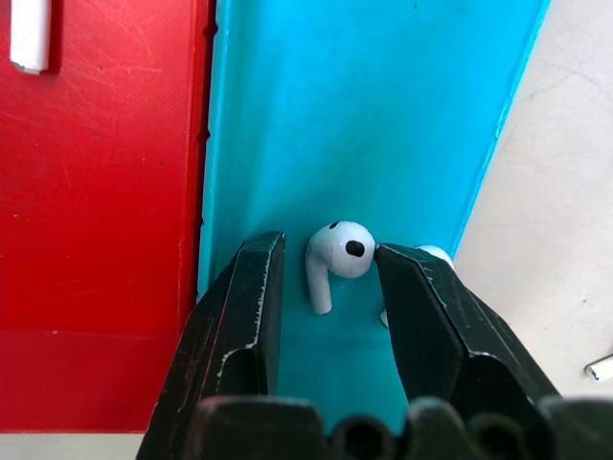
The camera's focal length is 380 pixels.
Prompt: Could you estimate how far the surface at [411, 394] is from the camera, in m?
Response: about 0.077 metres

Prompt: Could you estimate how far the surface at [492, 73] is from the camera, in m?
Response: about 0.094 metres

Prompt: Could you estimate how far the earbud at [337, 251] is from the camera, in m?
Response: about 0.087 metres

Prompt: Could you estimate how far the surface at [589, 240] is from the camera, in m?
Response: about 0.125 metres

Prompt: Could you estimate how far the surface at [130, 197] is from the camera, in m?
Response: about 0.091 metres

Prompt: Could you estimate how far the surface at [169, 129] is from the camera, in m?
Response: about 0.087 metres

